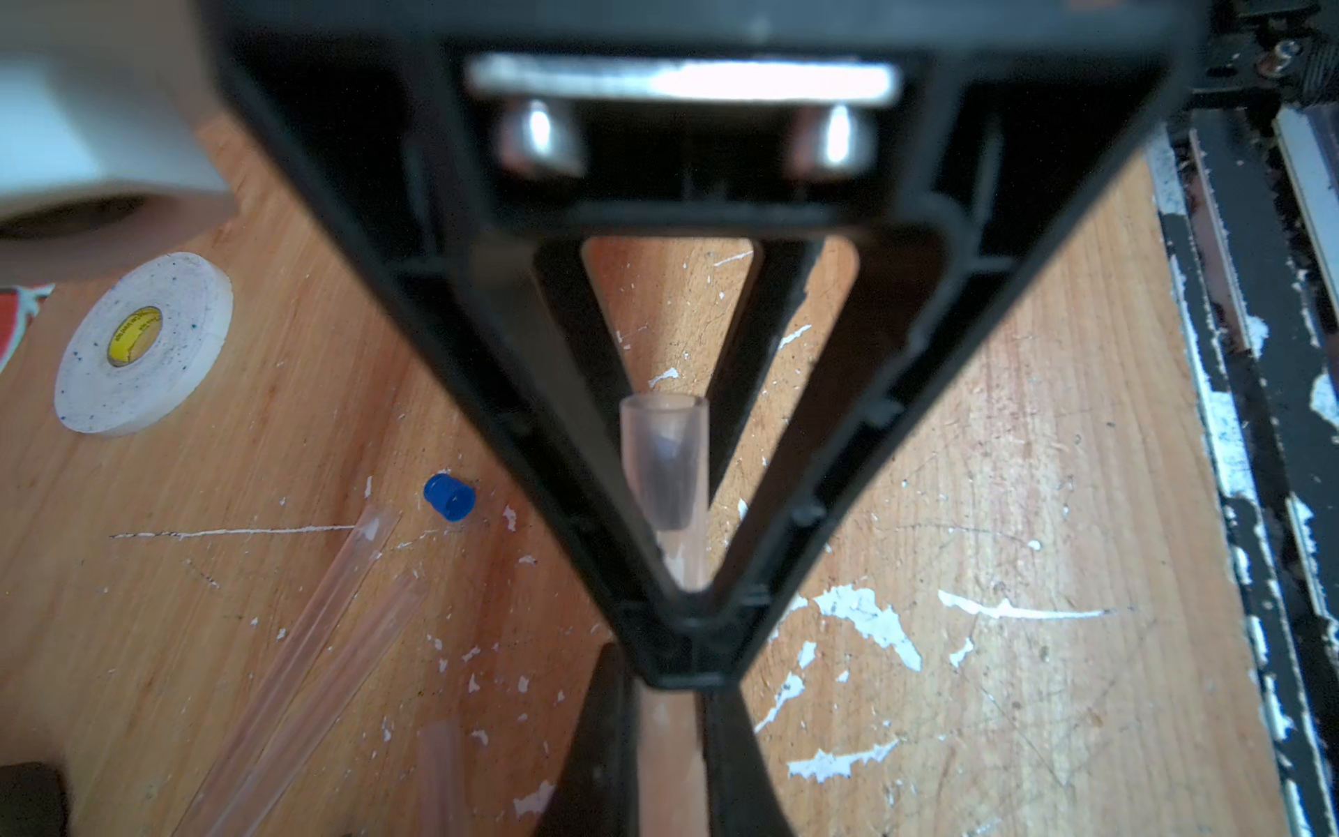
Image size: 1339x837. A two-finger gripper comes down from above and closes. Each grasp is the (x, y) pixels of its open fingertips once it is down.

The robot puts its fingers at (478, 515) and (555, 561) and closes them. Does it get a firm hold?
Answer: No

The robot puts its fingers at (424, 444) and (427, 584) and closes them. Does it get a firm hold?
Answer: No

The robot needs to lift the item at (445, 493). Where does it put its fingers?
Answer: [[437, 543], [469, 458]]

